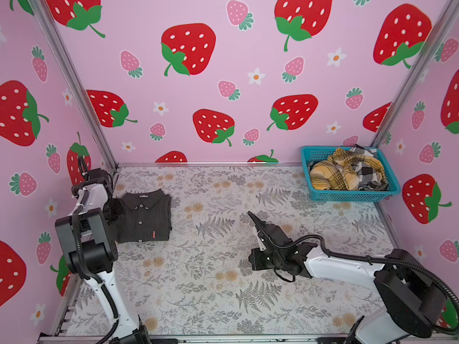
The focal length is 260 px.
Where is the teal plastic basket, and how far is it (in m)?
(309, 154), 1.175 m
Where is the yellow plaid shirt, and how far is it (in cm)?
(340, 171), 108.0 cm
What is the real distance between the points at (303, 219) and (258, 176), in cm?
28.7
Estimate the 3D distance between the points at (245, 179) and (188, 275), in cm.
49.5
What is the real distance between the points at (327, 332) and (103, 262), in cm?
66.8
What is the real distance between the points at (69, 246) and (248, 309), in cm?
55.2
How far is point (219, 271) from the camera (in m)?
0.912
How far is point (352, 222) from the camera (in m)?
1.042
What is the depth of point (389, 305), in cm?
46.5
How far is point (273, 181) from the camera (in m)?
1.180
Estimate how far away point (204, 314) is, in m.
0.824
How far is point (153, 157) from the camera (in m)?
1.250
